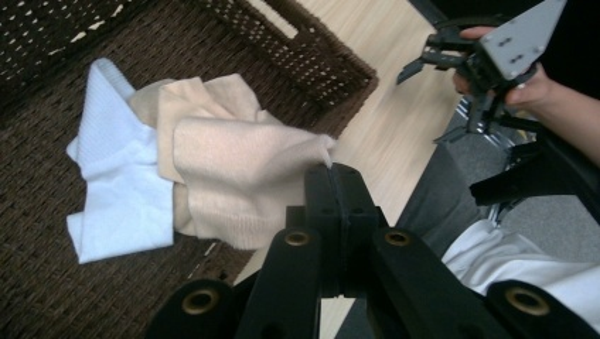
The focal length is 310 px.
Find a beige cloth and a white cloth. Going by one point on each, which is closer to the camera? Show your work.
Beige cloth: at (237, 158), depth ~ 14.8 cm
White cloth: at (122, 226), depth ~ 29.4 cm
Compare the depths: 14.8 < 29.4
Closer: beige cloth
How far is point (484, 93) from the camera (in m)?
0.37
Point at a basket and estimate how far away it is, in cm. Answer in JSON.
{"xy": [176, 38], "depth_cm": 35.3}
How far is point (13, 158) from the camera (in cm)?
28.4
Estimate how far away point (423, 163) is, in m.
0.46
